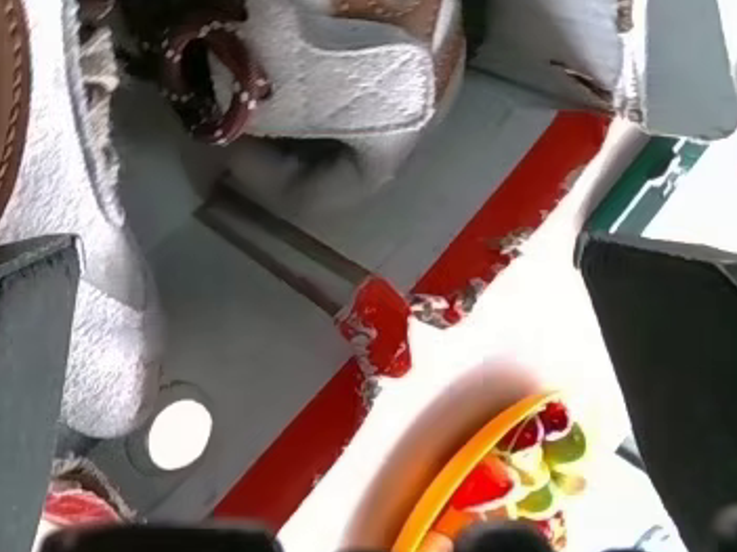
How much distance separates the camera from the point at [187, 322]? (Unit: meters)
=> 0.169 meters.
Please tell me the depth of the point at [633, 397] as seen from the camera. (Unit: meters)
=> 0.099 meters.
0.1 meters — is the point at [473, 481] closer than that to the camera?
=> No.
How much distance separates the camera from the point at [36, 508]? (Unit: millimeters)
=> 85 millimeters.
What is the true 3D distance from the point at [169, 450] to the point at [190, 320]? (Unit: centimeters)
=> 3.0 centimeters.
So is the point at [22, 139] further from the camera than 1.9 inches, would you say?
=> Yes.
